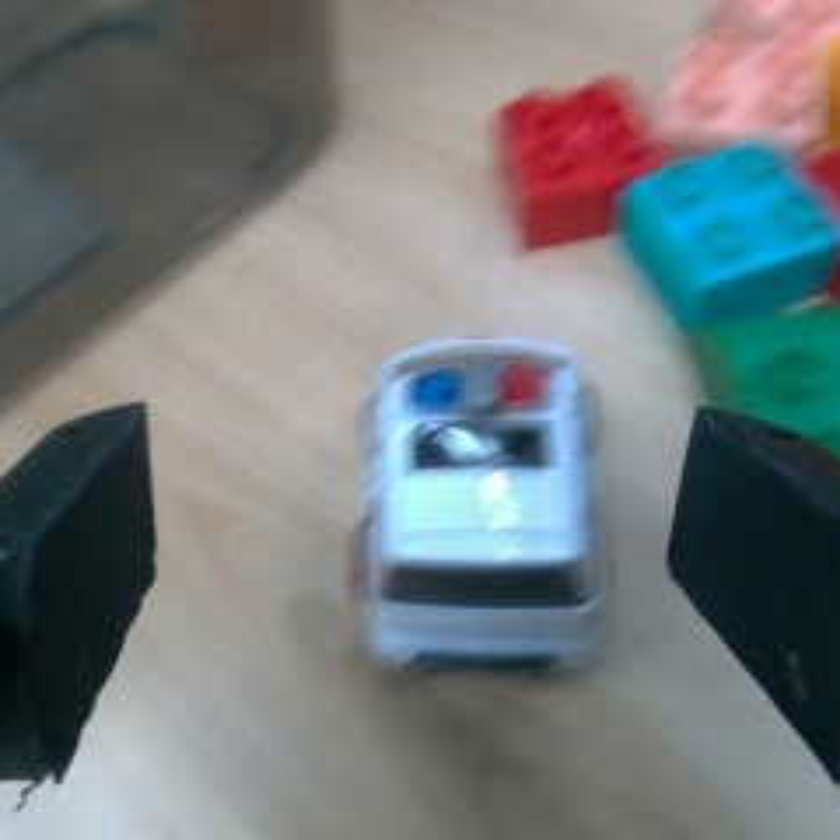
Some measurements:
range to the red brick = 6.6 inches
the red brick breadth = 1.3 inches
